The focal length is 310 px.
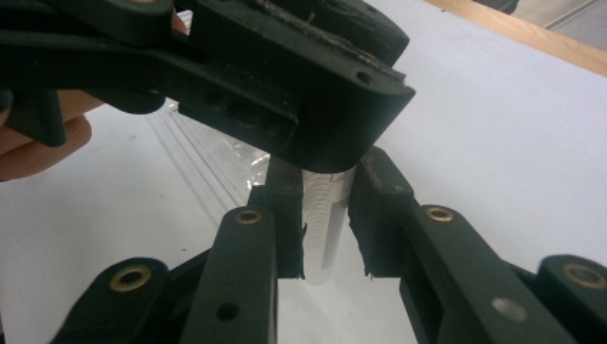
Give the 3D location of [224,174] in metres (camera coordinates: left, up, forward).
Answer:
(0.058, -0.002, 0.227)

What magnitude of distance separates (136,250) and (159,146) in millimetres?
86

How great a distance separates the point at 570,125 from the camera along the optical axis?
0.854ft

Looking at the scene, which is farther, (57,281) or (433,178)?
(433,178)

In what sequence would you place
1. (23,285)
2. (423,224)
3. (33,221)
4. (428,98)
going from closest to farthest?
1. (423,224)
2. (23,285)
3. (33,221)
4. (428,98)

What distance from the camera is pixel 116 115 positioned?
0.265 m

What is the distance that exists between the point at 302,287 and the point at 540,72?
317 millimetres

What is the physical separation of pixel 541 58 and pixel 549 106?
0.274 feet

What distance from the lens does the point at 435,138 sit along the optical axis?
25.1cm

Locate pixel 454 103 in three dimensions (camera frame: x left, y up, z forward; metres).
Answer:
(-0.136, 0.061, 0.278)

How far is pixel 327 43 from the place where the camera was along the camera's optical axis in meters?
0.068

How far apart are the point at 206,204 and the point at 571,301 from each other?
0.634ft

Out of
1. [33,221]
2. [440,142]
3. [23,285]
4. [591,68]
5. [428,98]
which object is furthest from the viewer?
[591,68]

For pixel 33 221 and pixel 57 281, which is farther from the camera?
pixel 33 221

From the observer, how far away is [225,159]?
0.773 feet

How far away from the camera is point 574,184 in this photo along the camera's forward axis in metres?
0.223

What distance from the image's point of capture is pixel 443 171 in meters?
0.230

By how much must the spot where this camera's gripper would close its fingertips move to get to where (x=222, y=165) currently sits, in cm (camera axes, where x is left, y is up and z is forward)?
(6.9, 1.1, 11.9)

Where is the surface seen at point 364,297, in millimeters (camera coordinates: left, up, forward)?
(-34, -70, 174)

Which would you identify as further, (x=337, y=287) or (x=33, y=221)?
(x=33, y=221)

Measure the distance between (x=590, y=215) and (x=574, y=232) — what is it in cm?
2.1

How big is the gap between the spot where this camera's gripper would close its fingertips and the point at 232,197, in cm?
11.8

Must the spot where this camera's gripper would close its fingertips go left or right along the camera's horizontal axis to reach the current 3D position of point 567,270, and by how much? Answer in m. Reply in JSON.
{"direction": "right", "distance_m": 0.042}

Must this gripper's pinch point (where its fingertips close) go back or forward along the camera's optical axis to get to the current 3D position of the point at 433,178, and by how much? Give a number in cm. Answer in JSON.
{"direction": "forward", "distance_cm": 11.4}

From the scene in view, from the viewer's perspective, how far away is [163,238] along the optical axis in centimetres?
19.5

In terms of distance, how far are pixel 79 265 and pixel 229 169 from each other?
10.8cm

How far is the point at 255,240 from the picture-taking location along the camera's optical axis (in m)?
0.064
